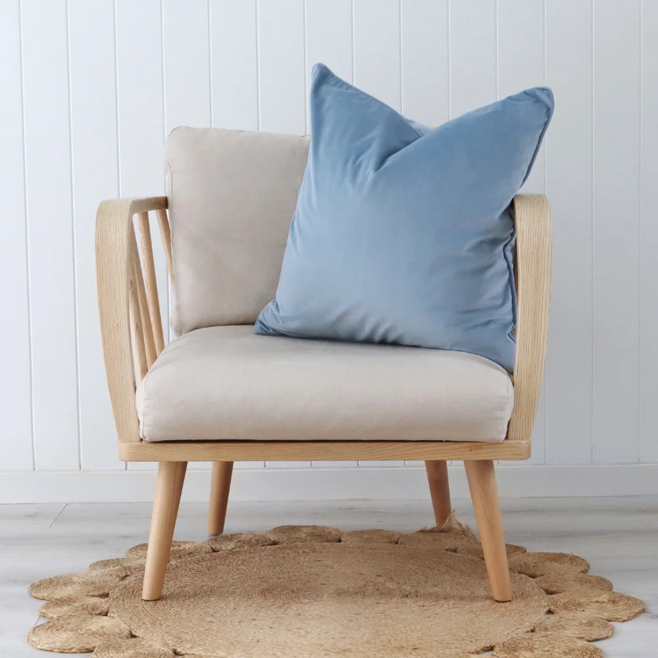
<question>Figure out whether the beige back cushion at pixel x=229, y=220 or point x=220, y=70 is nearer the camera. Tell me briefly.</question>
<answer>I'd say the beige back cushion at pixel x=229, y=220.</answer>
<question>Figure out whether the blue velvet cushion at pixel x=407, y=224 or point x=652, y=372 is nearer the camera. Tell me briefly.</question>
<answer>I'd say the blue velvet cushion at pixel x=407, y=224.</answer>
<question>Figure out whether point x=520, y=80 or the armchair is nearer the camera. Tell me briefly.</question>
<answer>I'd say the armchair.</answer>
<question>How far is the beige seat cushion at pixel x=318, y=391 from where the picture was taken? No need to be exact. Tell me briefly.</question>
<answer>It's roughly 2.0 metres from the lens.</answer>
<question>How far into the scene is point x=406, y=320, counting from the camera? No need to be exact. Tell me briefly.</question>
<answer>2.1 metres or so.</answer>
